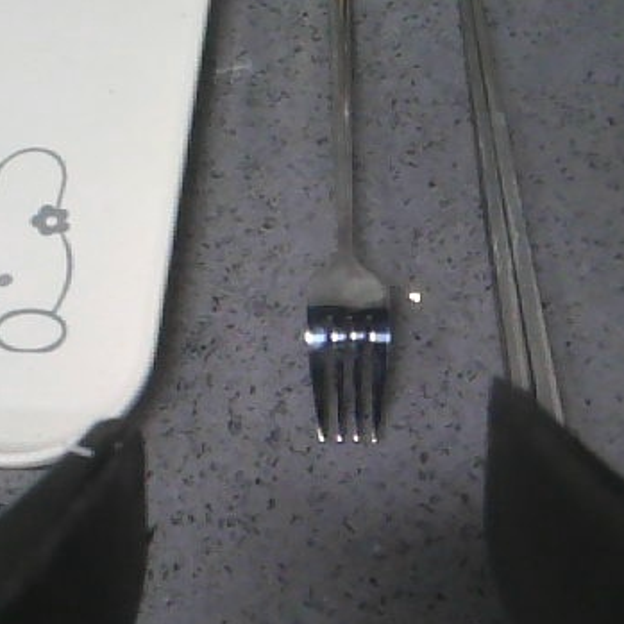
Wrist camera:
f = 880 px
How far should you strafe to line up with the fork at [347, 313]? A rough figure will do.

Right: 1 cm

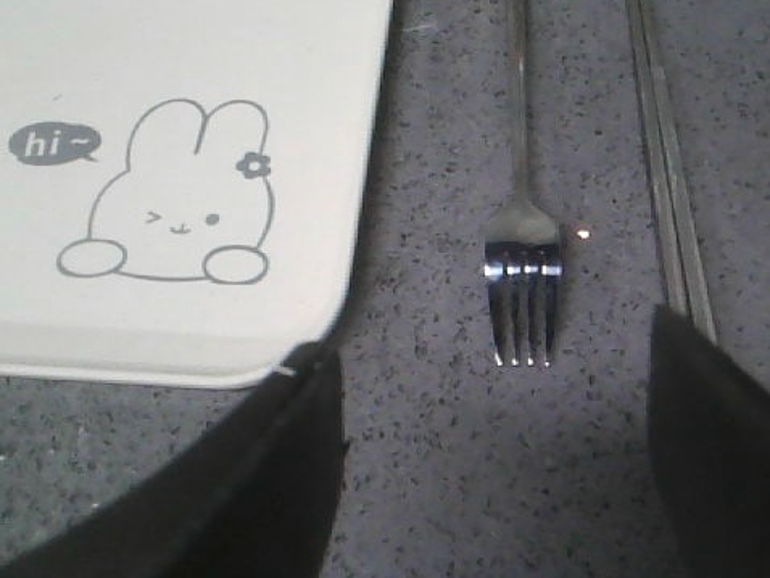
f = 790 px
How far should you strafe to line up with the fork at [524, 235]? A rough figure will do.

Right: 1 cm

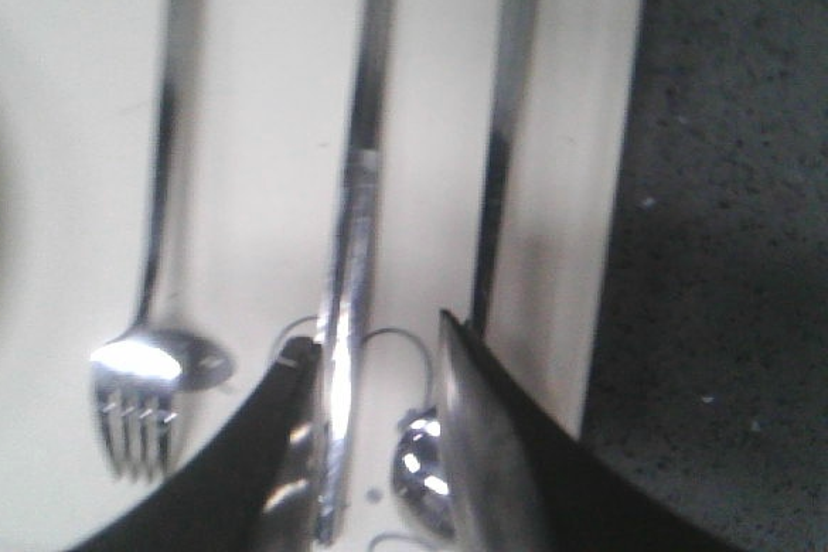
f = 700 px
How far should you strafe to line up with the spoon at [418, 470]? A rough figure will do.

Right: 1 cm

